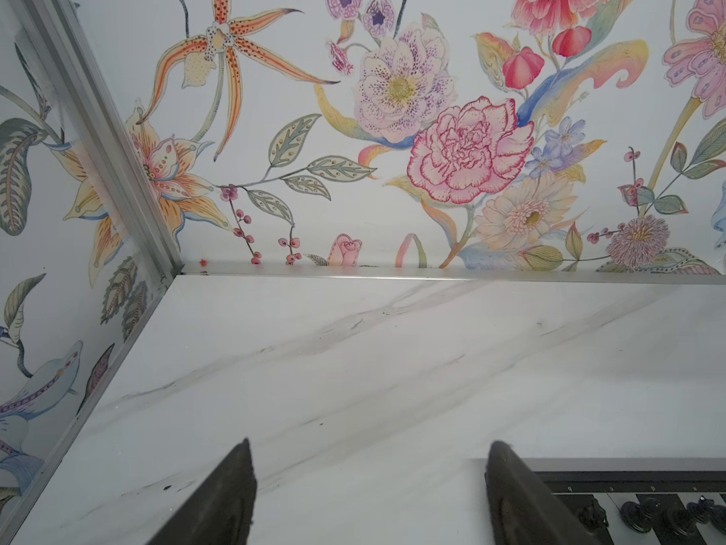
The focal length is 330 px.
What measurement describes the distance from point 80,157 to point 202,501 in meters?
0.47

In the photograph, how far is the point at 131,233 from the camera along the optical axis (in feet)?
1.57

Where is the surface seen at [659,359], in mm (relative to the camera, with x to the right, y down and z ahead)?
(355, 97, 392)

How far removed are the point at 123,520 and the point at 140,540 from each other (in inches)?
0.97

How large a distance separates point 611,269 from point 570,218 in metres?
0.13

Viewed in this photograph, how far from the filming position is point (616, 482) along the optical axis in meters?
0.28

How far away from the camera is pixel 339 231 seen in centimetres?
50.8

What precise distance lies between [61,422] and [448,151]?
0.54m

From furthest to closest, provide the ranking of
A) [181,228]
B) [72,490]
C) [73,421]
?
1. [181,228]
2. [73,421]
3. [72,490]

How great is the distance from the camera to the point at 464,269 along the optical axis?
53.5 centimetres

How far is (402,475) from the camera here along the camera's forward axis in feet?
1.00

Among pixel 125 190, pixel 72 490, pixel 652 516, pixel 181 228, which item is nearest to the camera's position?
pixel 652 516

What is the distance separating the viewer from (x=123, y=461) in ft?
1.04

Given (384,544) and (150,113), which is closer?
(384,544)

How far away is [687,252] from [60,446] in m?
0.89

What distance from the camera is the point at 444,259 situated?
0.53 metres

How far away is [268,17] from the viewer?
352 millimetres

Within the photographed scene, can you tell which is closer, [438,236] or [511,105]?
[511,105]

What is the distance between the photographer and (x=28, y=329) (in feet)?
1.13

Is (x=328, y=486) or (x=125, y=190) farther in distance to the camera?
(x=125, y=190)

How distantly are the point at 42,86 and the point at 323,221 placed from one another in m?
0.33

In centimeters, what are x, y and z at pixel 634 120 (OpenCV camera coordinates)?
(33.9, -17.7, 40.9)

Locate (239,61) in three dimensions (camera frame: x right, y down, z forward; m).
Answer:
(-0.136, -0.219, 0.377)
